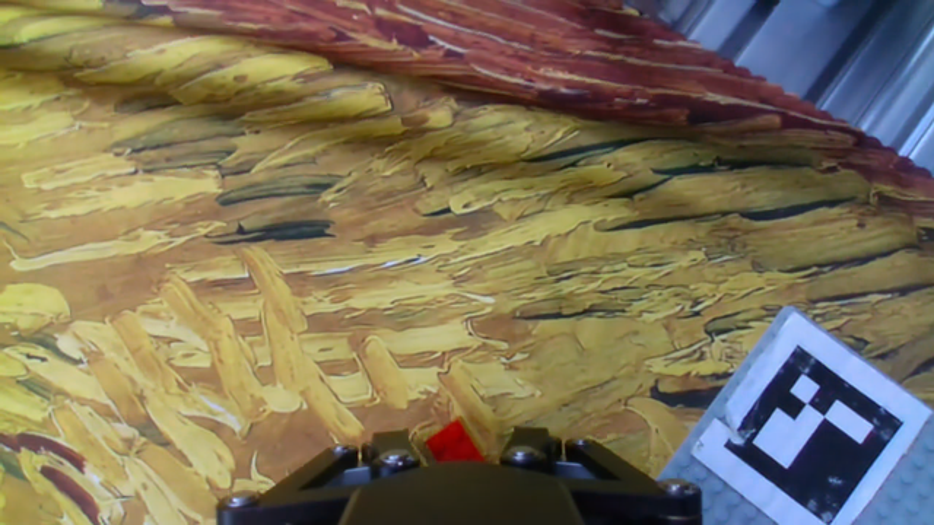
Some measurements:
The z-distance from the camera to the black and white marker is 26.0 centimetres.
